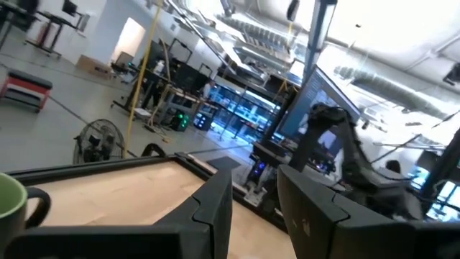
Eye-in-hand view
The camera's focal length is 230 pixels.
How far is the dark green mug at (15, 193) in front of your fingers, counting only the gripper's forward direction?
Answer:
0.085 metres.
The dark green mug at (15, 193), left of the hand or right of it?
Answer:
Left.
